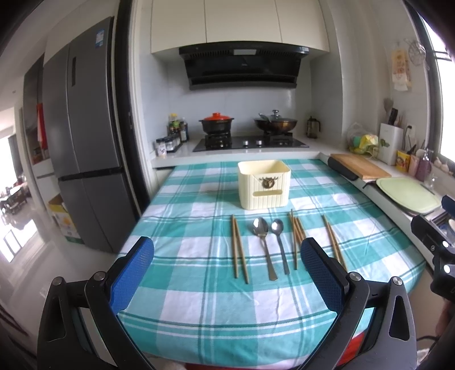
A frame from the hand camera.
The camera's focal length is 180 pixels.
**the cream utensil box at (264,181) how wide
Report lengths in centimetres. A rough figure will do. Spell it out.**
Seventeen centimetres.

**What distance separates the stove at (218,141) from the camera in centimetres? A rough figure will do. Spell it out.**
One hundred eighteen centimetres.

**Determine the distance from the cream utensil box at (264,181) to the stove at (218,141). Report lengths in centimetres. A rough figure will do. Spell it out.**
Seventy-four centimetres.

